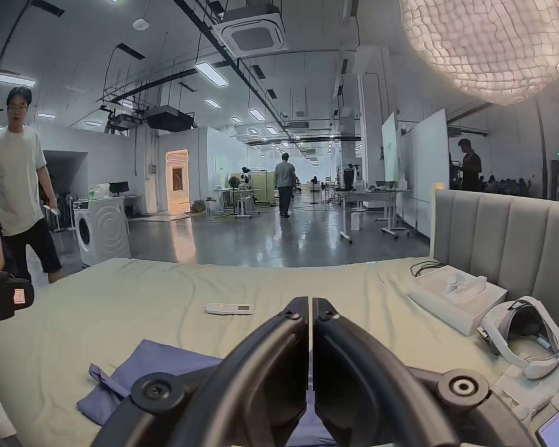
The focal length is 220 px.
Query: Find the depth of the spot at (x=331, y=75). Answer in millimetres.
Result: around 5874 millimetres
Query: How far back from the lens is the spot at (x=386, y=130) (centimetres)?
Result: around 384.1 centimetres
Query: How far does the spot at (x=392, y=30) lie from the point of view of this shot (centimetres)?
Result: around 332.8 centimetres
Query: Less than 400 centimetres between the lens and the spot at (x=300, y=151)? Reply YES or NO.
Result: NO
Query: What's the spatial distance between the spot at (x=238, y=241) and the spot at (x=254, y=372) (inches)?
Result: around 146.8 inches
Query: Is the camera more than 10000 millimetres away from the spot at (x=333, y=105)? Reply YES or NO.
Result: NO
